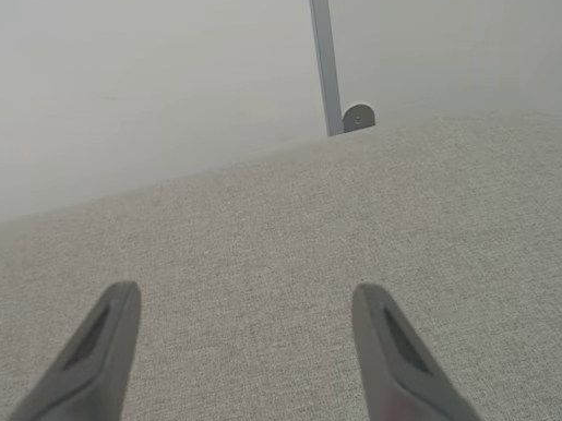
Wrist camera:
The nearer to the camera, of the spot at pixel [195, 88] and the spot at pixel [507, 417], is the spot at pixel [507, 417].
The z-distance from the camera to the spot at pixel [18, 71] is 543 millimeters.
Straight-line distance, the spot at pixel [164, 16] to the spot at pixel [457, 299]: 413 millimeters.
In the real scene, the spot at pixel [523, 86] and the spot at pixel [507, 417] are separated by 620 millimeters, point to point.
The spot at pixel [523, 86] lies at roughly 759 millimeters from the camera.
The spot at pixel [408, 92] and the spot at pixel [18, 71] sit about 476 millimeters from each other.
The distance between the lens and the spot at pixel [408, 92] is 724 millimeters.
